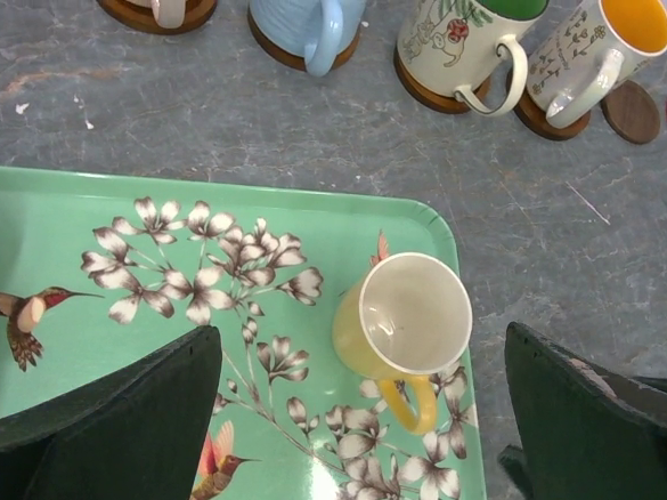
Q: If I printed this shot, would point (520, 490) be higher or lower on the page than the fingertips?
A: Lower
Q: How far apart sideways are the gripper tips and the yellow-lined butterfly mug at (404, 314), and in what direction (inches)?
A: Right: 1.3 inches
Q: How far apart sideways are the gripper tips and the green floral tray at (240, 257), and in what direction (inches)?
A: Left: 3.9 inches
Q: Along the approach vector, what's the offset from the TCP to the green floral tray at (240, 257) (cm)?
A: 18.2 centimetres
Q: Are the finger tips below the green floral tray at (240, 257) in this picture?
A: Yes
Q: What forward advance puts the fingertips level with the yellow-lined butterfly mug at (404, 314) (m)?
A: 0.149 metres
